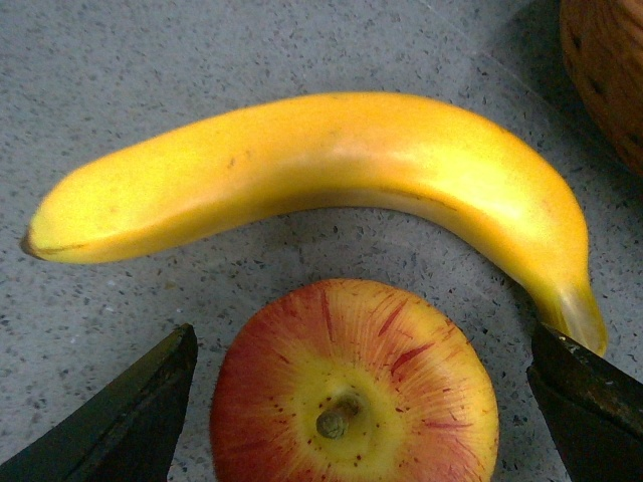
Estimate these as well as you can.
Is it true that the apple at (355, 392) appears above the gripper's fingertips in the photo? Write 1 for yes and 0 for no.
0.
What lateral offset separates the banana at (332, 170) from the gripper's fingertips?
Left by 0.5 centimetres.
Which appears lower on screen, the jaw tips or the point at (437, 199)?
The jaw tips.
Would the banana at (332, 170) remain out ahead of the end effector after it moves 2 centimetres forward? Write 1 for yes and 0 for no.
1
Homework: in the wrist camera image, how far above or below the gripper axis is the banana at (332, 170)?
Up by 2.8 centimetres.
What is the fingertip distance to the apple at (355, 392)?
~2.0 centimetres.
